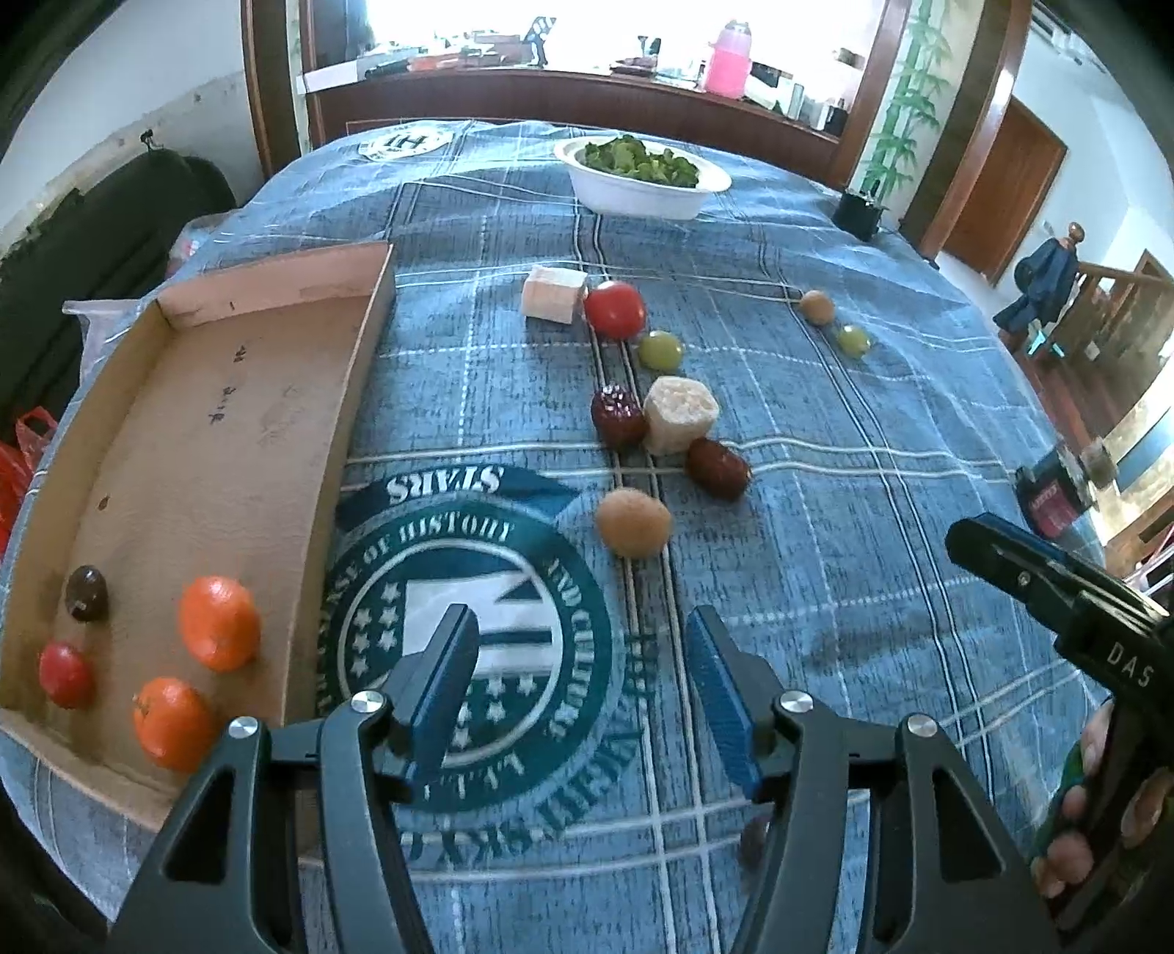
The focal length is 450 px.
Judging by the image, how wide do you think the tan fruit is?
a. 1.1 inches
b. 0.7 inches
a. 1.1 inches
Depth estimate for the green grape, please.
a. 4.6 inches
b. 16.4 inches
c. 8.6 inches
c. 8.6 inches
Report the depth value at the tan fruit.
a. 6.2 inches
b. 11.7 inches
c. 22.0 inches
a. 6.2 inches
How distant is the red tomato at x=616, y=310 from the cardboard tray at x=219, y=411?
a. 18.5 inches
b. 8.7 inches
b. 8.7 inches
